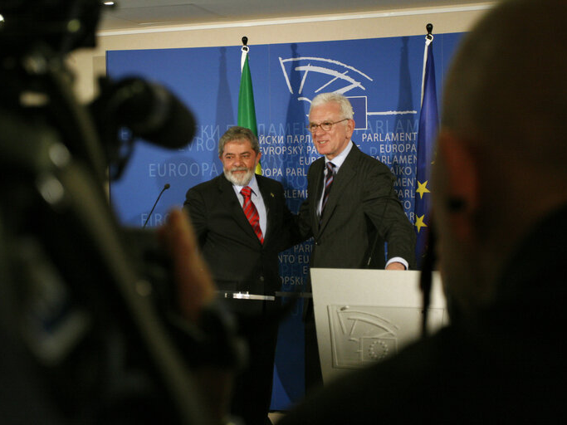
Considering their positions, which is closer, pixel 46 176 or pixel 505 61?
pixel 46 176

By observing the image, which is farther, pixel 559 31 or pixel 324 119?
pixel 324 119

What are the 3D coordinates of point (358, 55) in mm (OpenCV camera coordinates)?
(703, -1480, 5240)

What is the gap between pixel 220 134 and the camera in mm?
5592

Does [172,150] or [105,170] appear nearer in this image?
[105,170]

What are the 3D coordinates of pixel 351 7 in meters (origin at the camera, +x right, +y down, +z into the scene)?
(0.65, -1.94, 5.28)

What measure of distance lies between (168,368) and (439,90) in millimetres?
5086

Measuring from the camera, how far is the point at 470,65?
0.53 metres

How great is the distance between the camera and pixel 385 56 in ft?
17.0

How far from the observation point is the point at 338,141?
4.10 metres

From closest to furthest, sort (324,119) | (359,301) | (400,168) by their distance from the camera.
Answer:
(359,301), (324,119), (400,168)

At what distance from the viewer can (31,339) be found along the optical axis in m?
0.30

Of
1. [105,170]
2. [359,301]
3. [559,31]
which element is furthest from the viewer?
[359,301]

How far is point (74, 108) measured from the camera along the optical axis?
352 millimetres

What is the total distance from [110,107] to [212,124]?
5255 millimetres

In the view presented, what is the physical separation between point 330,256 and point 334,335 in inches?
54.2

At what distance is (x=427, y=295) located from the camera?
0.62m

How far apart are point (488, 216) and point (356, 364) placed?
2.20 m

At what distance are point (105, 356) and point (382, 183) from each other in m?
3.74

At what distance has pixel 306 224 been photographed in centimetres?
426

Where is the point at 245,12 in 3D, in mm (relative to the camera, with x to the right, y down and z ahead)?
(-372, -1953, 5438)

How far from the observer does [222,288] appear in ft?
12.5

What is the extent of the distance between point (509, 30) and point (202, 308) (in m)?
0.38
